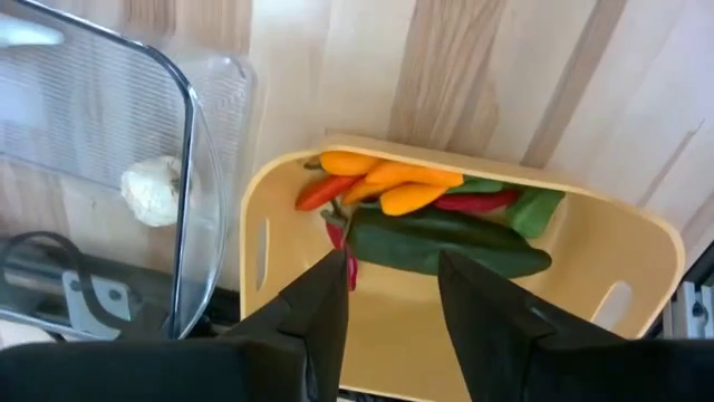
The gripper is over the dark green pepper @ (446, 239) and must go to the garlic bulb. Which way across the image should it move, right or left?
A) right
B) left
B
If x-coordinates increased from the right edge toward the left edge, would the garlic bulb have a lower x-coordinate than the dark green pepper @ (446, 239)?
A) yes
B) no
B
